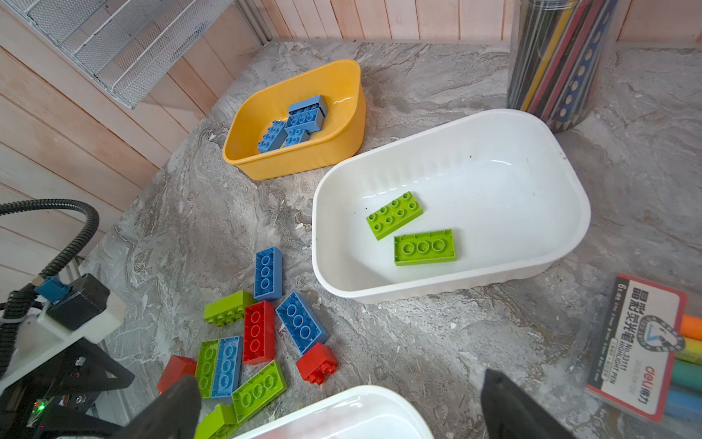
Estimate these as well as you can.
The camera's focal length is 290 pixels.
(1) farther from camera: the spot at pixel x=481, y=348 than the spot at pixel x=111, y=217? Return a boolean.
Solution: false
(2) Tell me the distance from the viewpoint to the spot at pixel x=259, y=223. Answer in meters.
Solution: 0.456 m
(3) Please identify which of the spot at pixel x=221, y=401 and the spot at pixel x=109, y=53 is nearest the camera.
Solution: the spot at pixel x=221, y=401
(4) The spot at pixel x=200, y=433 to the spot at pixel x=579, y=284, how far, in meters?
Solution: 0.399 m
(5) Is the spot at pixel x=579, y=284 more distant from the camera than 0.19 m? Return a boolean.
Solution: true
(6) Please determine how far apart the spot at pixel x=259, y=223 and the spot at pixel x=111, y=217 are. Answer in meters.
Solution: 0.525 m
